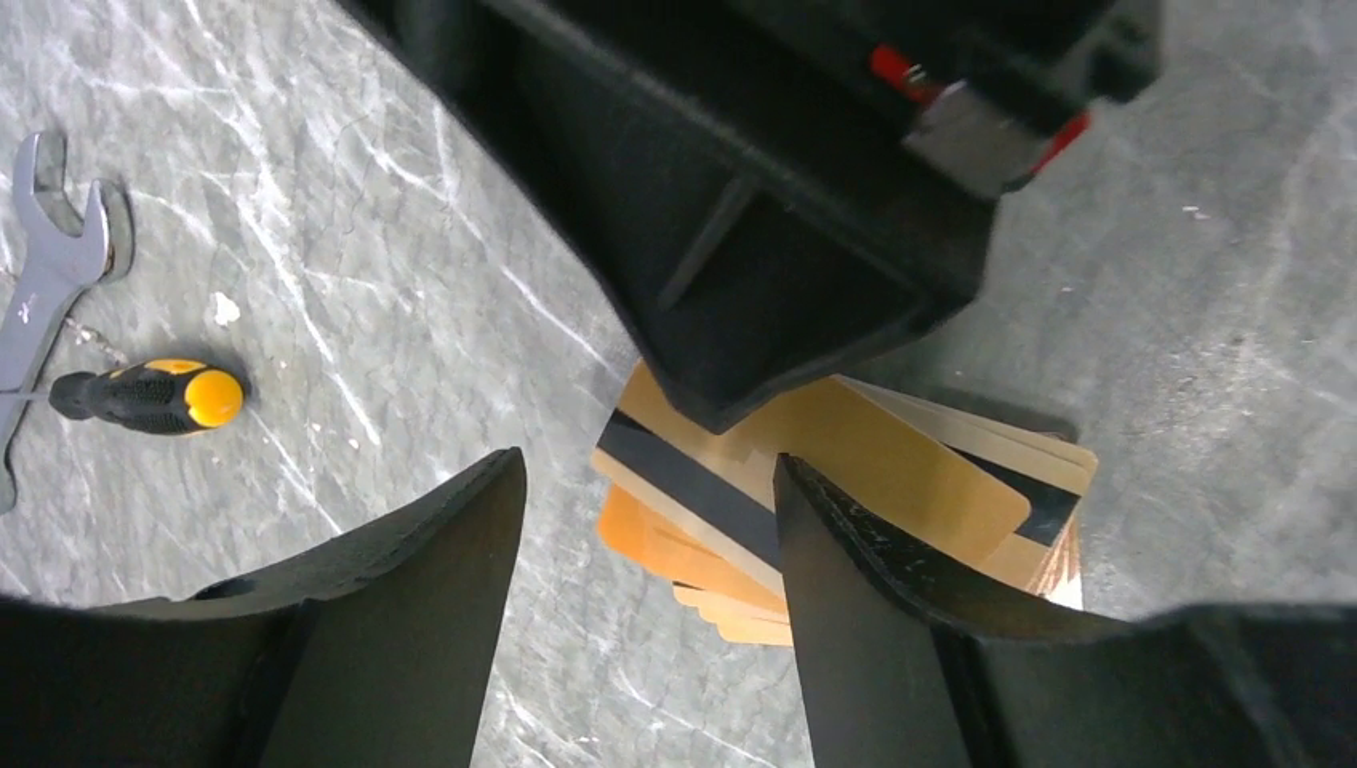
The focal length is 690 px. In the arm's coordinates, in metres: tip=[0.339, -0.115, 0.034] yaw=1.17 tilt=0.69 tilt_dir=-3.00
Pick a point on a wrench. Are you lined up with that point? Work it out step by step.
Wrench: at (72, 260)
Going straight down, the gripper lands at: (692, 431)
Offset right in the image ≈ -0.223 m
Offset up in the image ≈ 0.032 m
Image right, in the arm's axes = (cos(yaw), sin(yaw)) = (cos(1.17), sin(1.17)) = (0.390, 0.921)
Image up, in the arm's axes = (-sin(yaw), cos(yaw)) = (-0.921, 0.390)
Move = offset right · image right + offset up · image up = -0.223 · (0.390, 0.921) + 0.032 · (-0.921, 0.390) = (-0.116, -0.193) m
Target = tip + move = (0.339, -0.115) + (-0.116, -0.193) = (0.223, -0.308) m
Distance to move = √((-0.116)² + (-0.193)²) = 0.225 m
Lined up (within 0.02 m)? 0.225 ≥ 0.02, so no
